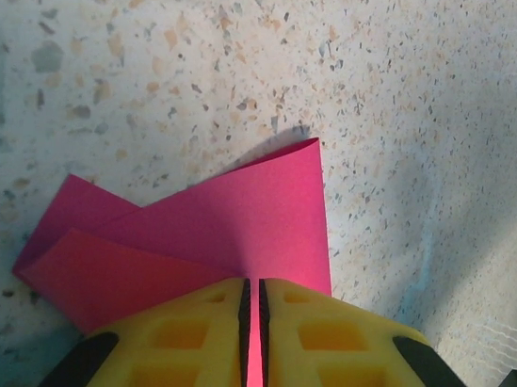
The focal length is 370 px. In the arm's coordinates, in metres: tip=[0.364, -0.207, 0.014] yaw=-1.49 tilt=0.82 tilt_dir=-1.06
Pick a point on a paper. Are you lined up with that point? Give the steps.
Paper: pixel (97, 250)
Spot straight below the gripper: (247, 291)
Error right in the picture ≈ -0.037 m
Error up in the picture ≈ 0.022 m
Picture right, in the arm's axes = (cos(yaw), sin(yaw)) = (cos(-1.49), sin(-1.49)) = (0.081, -0.997)
Picture up, in the arm's axes = (-sin(yaw), cos(yaw)) = (0.997, 0.081)
Move = error right × picture right + error up × picture up = -0.037 × (0.081, -0.997) + 0.022 × (0.997, 0.081) = (0.019, 0.039) m
New position = tip + move = (0.364, -0.207) + (0.019, 0.039) = (0.383, -0.168) m
Distance to move = √(0.019² + 0.039²) = 0.043 m
Lined up (within 0.02 m)? 0.043 ≥ 0.02, so no
